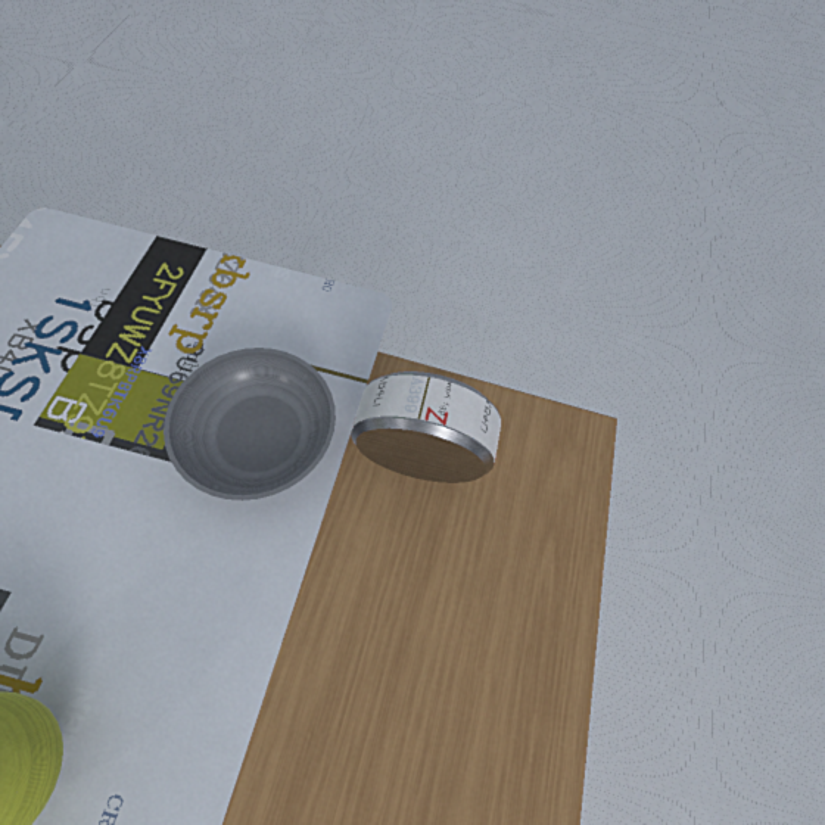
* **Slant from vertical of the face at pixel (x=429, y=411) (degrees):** 88
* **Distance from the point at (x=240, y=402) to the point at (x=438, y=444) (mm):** 150
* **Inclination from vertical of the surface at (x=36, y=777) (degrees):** 13
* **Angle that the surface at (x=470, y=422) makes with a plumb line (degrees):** 60
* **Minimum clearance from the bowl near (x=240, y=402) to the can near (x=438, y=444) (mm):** 15
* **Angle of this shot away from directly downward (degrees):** 25
